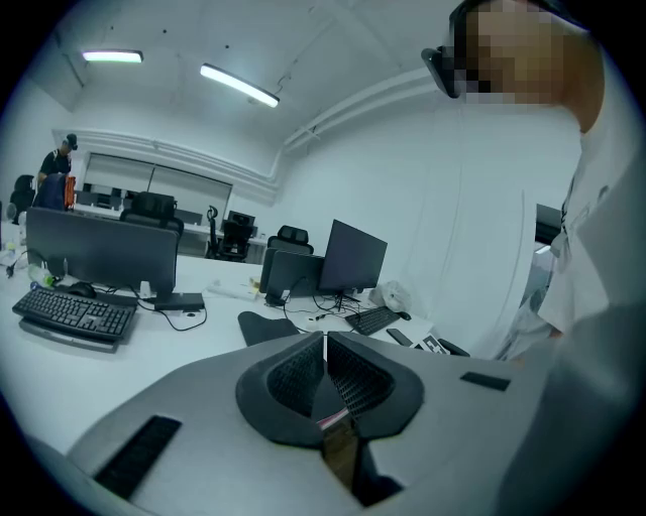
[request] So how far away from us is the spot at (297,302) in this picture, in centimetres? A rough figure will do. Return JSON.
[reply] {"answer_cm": 78}
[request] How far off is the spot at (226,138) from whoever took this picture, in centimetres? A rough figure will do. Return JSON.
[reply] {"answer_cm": 223}
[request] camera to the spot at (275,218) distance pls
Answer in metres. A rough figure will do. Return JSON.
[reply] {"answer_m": 3.27}
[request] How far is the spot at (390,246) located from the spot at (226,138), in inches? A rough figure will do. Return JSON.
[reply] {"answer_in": 138}
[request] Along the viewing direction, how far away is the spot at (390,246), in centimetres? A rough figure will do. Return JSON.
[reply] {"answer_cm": 135}
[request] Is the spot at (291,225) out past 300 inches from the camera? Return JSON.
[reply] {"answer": false}
